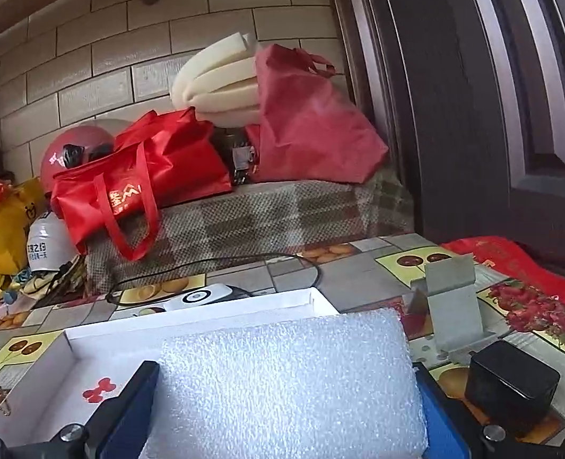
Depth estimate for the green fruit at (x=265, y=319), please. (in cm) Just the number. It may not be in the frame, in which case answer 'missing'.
missing
Where along the depth axis is the point at (x=555, y=231), counting from the camera? (in cm) Just the number.
47.3
How far does the camera sit from the point at (x=446, y=444)? (in cm) Just the number.
6.5
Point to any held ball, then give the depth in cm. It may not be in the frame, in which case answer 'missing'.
missing
